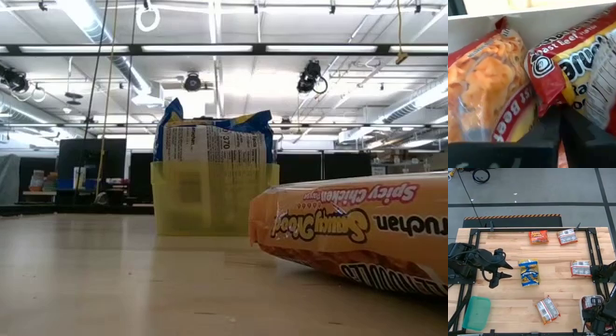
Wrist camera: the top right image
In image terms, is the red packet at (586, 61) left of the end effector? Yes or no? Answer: no
